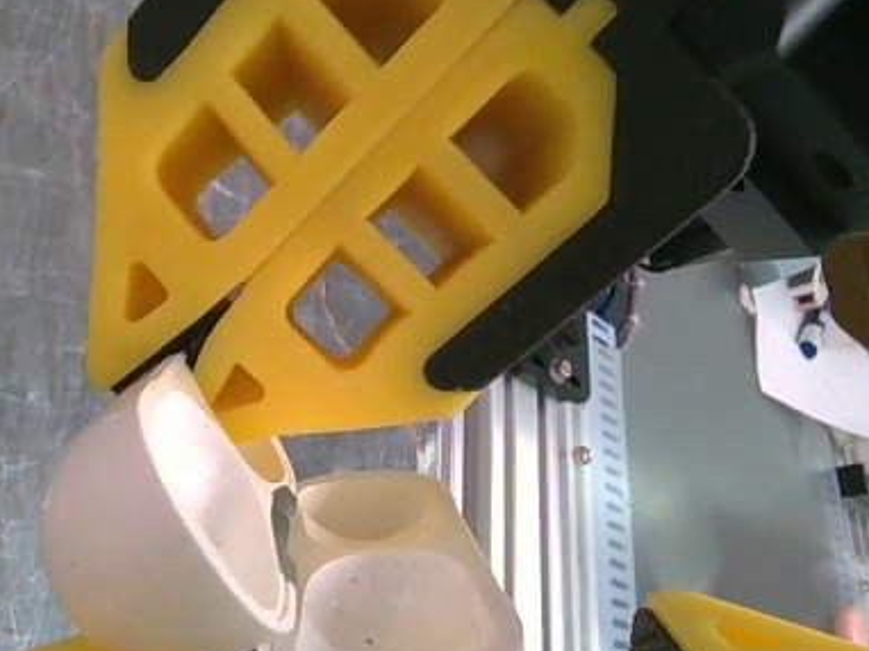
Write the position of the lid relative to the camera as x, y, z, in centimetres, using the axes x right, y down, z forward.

-2.0, 1.8, 6.3

